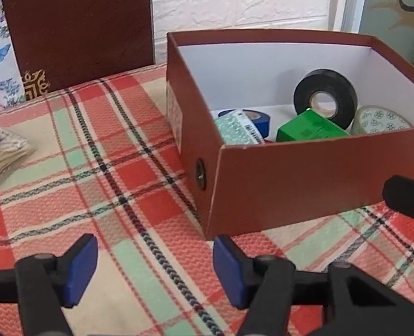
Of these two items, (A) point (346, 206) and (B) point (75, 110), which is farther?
(B) point (75, 110)

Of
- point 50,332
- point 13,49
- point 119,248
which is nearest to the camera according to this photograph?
point 50,332

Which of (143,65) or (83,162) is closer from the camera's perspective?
(83,162)

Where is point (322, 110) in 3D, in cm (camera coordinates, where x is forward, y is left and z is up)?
(38.2, -13.5, 6.5)

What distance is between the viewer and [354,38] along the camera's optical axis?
393mm

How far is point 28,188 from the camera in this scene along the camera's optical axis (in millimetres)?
303

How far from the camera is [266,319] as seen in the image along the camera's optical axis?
70mm

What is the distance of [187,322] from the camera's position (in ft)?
0.742

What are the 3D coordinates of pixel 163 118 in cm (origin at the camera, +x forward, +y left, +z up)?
(39.4, 4.9, 5.8)

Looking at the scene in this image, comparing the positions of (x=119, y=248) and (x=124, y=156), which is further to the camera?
(x=124, y=156)

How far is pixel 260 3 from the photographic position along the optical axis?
1.955ft

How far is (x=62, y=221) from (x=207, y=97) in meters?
0.215

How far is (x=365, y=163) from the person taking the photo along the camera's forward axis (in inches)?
10.25

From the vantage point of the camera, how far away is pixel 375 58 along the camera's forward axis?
403mm

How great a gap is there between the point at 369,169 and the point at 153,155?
0.212 metres

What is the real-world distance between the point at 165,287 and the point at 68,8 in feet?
1.186

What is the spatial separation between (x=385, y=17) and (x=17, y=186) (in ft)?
3.305

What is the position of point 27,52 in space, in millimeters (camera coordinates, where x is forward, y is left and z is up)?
(388, 231, 153)

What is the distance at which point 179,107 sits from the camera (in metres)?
0.322

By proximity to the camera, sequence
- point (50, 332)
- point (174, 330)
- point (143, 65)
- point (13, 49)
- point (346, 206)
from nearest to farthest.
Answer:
point (50, 332)
point (174, 330)
point (346, 206)
point (13, 49)
point (143, 65)

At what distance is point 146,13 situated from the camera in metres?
0.456

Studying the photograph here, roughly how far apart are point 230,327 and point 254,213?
0.297 feet

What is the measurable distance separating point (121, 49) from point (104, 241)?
1.009 feet
